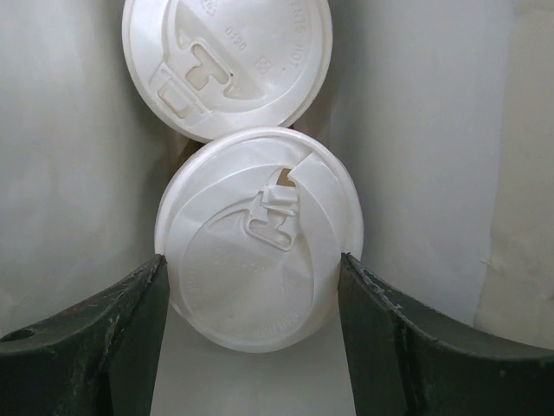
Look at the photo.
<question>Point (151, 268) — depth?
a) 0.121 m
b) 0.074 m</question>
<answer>a)</answer>
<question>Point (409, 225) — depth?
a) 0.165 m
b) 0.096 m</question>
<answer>a)</answer>
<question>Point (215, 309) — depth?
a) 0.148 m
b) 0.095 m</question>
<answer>a)</answer>
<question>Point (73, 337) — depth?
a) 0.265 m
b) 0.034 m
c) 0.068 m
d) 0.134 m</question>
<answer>c)</answer>
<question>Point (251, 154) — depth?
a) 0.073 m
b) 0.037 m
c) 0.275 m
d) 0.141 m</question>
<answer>d)</answer>
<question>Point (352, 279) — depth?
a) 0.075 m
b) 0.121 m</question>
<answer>b)</answer>
